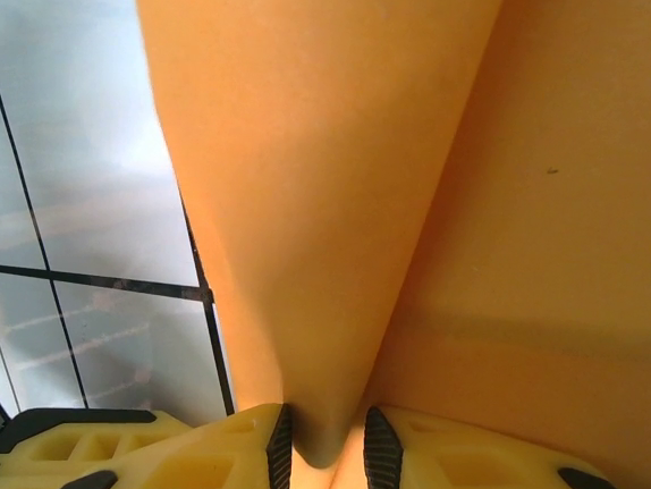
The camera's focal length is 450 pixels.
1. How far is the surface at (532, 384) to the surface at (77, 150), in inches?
Close to 5.5 inches.
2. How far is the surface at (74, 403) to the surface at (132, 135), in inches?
Close to 5.6 inches.
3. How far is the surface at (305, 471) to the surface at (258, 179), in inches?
Close to 2.6 inches.
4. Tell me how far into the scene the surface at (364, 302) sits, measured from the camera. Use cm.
7.9 centimeters.
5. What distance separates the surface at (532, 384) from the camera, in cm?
Approximately 6.9 centimeters.
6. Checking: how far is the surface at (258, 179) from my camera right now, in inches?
Roughly 3.3 inches from the viewpoint.
